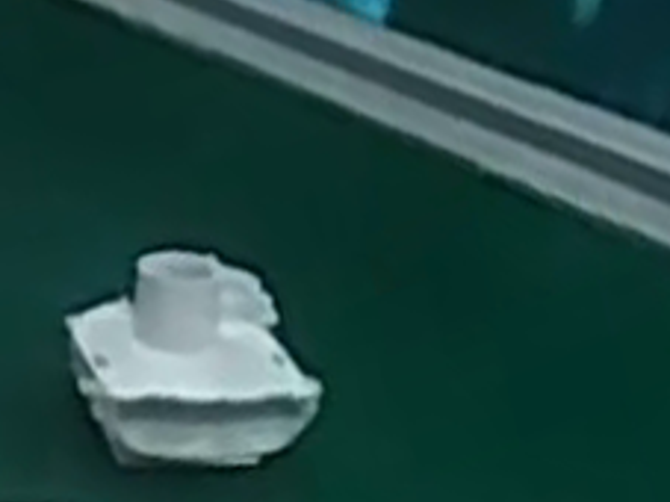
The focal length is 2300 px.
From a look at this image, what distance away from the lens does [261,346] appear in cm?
75.4

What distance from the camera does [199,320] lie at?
73.5cm

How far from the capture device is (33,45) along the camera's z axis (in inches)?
53.45

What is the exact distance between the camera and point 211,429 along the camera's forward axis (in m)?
0.69

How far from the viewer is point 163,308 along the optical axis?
2.380 feet

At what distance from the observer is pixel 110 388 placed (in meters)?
0.69

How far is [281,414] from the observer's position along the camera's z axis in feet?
2.29

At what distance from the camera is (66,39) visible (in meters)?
1.34

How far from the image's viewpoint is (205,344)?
0.74 meters
